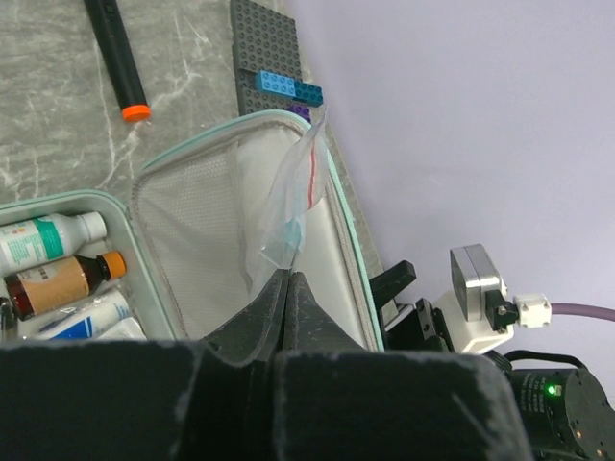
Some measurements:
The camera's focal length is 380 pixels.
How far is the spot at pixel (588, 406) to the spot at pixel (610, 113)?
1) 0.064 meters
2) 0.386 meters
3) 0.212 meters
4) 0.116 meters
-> 2
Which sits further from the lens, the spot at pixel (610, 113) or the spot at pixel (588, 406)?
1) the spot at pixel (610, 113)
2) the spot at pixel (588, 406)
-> 1
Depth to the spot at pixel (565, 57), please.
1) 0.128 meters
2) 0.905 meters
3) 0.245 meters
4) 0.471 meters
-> 4
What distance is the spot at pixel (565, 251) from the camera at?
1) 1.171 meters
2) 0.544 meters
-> 2
